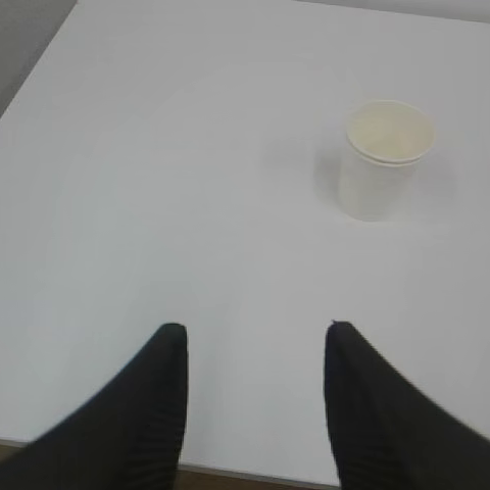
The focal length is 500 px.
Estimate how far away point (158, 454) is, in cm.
9.1
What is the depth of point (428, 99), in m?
0.574
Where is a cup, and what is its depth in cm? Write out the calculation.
Position in the image: (389, 133)
Endpoints: (345, 210), (406, 104)
Apparent size = sqrt((406 - 345)**2 + (210 - 104)**2) = 122 px
Real size ~ 10.4 cm
Distance from the camera = focal length * real size / apparent size = 500 * 10.4 / 122 = 42.6 cm
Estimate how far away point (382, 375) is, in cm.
9.2
